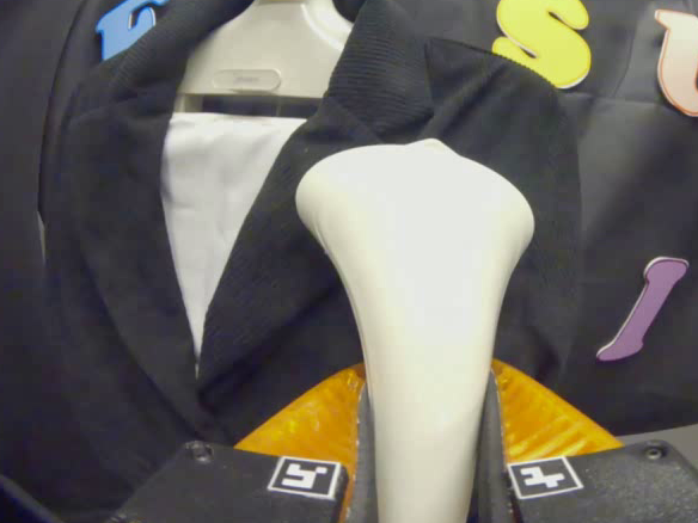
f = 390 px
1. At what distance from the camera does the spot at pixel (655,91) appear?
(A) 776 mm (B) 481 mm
(B)
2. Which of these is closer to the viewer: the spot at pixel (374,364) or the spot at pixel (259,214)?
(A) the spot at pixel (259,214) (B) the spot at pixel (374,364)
(B)
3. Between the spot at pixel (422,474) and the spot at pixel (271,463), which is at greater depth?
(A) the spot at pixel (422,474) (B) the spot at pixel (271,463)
(A)
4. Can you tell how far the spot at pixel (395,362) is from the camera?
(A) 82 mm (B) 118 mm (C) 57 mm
(B)
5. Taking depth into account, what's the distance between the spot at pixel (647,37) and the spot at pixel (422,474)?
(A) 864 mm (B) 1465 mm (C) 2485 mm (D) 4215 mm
(A)
